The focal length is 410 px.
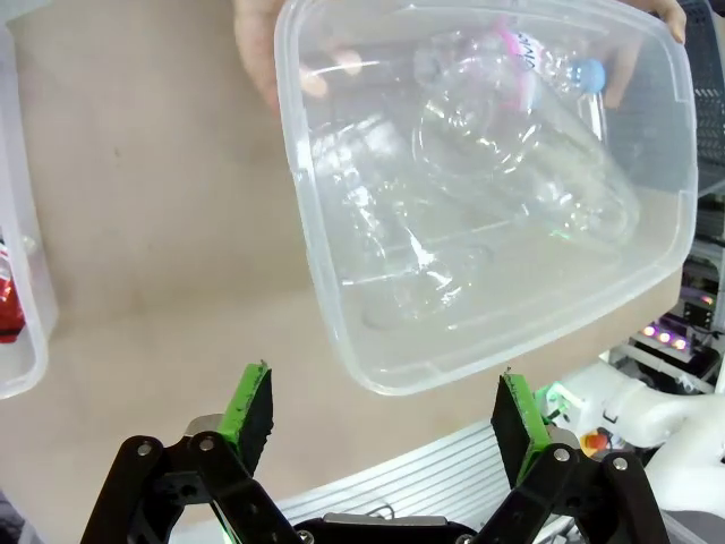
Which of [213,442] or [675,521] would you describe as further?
[675,521]

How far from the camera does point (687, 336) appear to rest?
1.63 m

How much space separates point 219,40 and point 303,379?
346 mm

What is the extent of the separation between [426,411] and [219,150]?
1.265 ft

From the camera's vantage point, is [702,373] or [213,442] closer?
[213,442]

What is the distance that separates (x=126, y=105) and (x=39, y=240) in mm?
148

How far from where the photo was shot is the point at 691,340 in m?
1.60

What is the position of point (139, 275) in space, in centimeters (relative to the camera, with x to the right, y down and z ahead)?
(-20.4, -0.2, 33.9)

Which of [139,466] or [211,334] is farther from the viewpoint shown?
[211,334]

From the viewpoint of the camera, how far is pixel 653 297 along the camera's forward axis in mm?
640

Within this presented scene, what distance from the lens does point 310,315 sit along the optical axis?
40.9 cm

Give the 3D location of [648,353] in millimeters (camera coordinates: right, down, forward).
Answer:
(1494, 392, 1759)

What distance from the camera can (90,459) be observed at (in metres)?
0.36

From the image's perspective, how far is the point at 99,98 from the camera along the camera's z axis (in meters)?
0.29

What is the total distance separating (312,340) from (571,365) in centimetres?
42.6

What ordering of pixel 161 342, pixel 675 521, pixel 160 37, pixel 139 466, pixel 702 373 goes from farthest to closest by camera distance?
pixel 702 373, pixel 675 521, pixel 161 342, pixel 160 37, pixel 139 466

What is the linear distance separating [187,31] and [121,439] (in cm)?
41.4

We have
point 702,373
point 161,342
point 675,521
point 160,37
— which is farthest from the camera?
point 702,373

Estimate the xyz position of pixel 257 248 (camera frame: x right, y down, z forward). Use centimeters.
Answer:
(-9.7, -2.7, 37.3)

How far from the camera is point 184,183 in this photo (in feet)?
1.10

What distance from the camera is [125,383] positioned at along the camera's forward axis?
1.170 feet

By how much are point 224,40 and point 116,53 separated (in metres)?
0.10

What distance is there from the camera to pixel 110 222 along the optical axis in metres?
0.32
